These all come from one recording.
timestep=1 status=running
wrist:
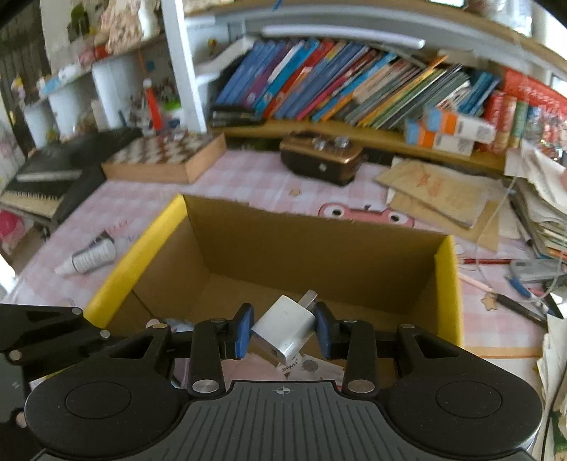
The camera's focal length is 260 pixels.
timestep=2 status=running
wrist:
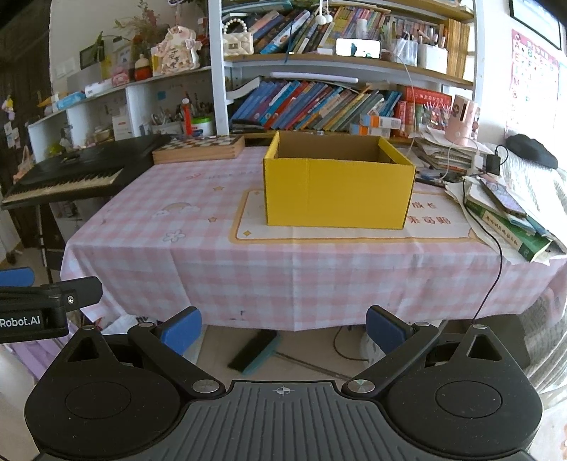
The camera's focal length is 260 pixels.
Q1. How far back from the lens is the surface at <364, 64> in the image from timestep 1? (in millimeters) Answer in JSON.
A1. {"result_mm": 415}

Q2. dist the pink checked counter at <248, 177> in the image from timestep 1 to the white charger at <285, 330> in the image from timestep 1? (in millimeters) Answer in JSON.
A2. {"result_mm": 386}

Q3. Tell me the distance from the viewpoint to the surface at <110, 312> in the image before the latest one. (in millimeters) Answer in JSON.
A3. {"result_mm": 164}

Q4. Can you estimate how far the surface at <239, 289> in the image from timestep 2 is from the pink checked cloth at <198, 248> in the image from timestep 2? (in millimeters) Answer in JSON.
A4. {"result_mm": 98}

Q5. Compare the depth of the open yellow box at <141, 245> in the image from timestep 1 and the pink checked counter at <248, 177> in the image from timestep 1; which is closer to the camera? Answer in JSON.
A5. {"result": "open yellow box"}

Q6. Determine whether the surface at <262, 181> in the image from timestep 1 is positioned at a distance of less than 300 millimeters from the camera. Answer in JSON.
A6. {"result": false}

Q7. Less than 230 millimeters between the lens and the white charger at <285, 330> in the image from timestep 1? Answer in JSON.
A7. {"result": true}

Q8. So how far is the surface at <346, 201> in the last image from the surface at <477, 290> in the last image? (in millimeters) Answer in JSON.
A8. {"result_mm": 323}

